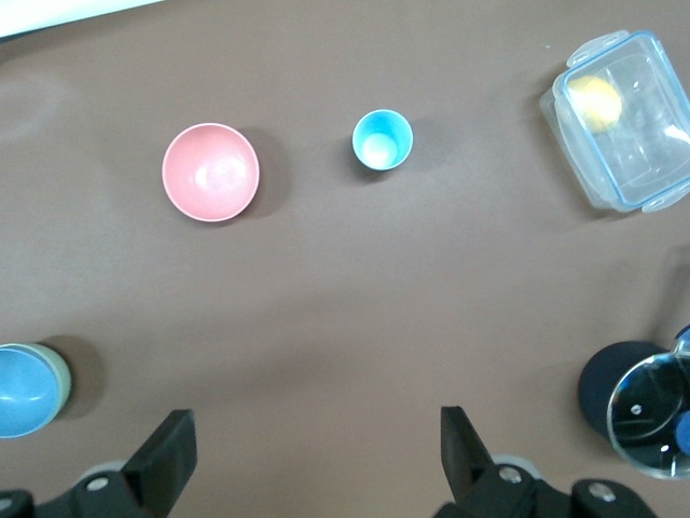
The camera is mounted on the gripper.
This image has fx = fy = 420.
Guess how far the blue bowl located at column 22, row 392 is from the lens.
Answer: 24.6 in
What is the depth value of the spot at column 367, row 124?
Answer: 23.0 in
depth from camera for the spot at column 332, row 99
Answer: 24.1 in
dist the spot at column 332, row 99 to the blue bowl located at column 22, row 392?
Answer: 25.2 in
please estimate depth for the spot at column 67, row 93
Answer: 24.5 in
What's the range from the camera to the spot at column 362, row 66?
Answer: 23.9 in
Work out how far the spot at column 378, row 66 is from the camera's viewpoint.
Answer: 23.9 in
